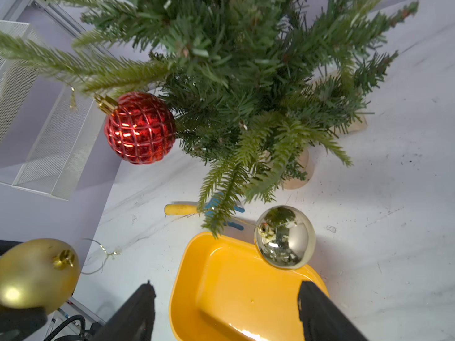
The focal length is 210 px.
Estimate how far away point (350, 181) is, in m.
0.348
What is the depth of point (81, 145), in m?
0.569
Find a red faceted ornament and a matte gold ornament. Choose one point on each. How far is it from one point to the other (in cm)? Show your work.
Red faceted ornament: pixel (139, 127), depth ≈ 16.1 cm
Matte gold ornament: pixel (31, 277), depth ≈ 15.8 cm
Difference across the image ≈ 13.4 cm
Depth difference = 16.1 − 15.8 = 0.3 cm
Distance = √(difference across the image² + depth difference²) = √(13.4² + 0.3²) = 13.4 cm
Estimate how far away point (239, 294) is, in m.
0.375
